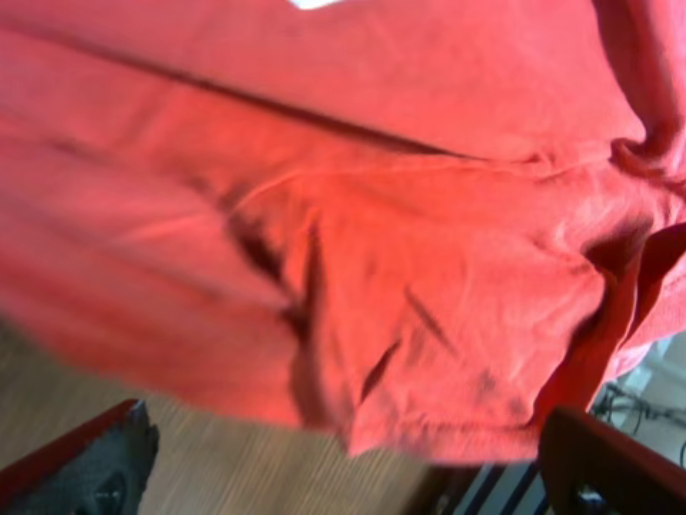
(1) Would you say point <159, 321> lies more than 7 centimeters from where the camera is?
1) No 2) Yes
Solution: 2
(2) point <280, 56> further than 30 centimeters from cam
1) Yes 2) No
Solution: 2
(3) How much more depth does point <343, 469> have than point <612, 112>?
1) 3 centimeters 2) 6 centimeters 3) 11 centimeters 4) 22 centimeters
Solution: 2
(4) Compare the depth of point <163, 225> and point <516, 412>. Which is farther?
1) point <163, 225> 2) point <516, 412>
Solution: 2
